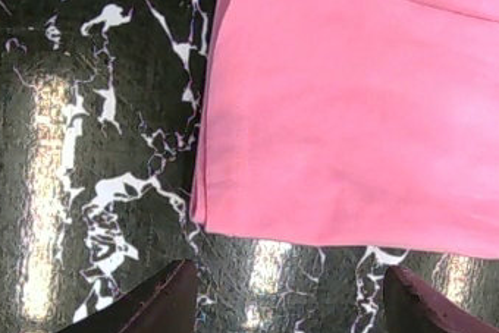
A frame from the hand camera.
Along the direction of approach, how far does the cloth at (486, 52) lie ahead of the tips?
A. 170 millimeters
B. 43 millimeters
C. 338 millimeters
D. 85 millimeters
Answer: A.
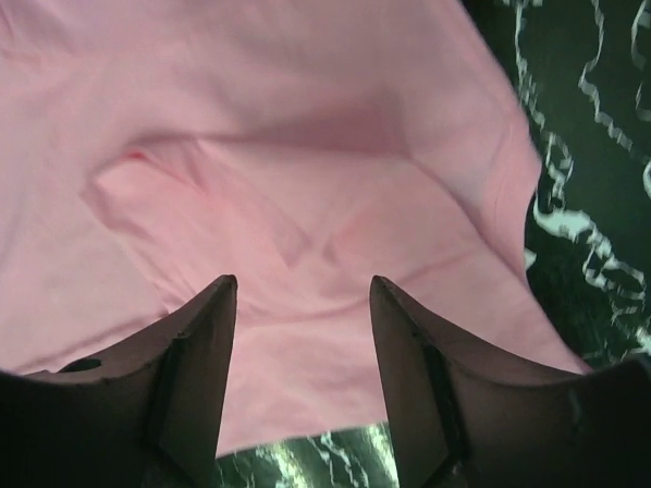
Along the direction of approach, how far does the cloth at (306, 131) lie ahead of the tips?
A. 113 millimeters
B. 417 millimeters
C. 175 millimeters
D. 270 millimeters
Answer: A.
